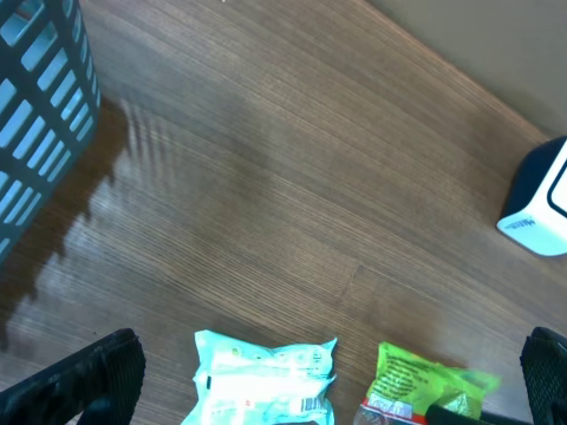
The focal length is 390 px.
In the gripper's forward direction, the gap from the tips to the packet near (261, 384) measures 148 mm.
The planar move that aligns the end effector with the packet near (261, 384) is 60 mm to the left and 190 mm down.
